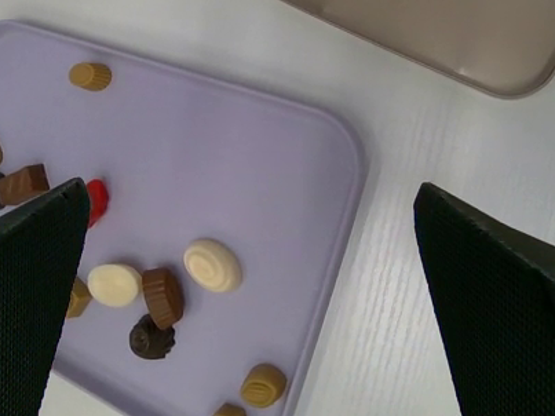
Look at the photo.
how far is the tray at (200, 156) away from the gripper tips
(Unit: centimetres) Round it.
19
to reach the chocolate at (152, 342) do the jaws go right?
Nope
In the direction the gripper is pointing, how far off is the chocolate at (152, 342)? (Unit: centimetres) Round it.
3
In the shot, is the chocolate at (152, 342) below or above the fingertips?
Below
